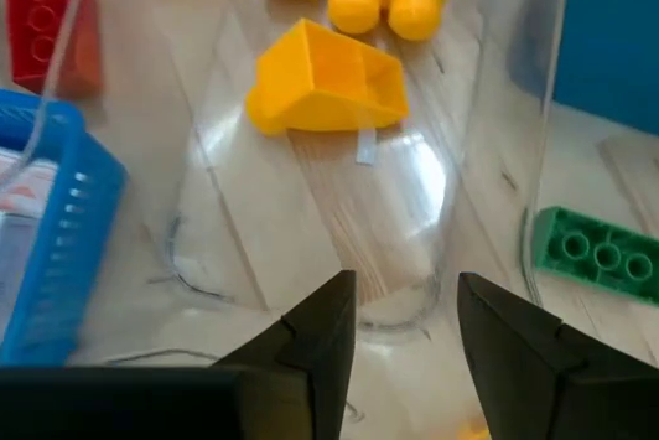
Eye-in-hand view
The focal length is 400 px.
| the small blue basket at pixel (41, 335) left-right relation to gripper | Left |
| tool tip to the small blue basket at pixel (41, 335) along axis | 4 centimetres |
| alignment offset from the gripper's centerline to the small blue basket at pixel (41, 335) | Left: 15 centimetres and down: 5 centimetres |
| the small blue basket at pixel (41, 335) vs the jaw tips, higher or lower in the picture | Lower |
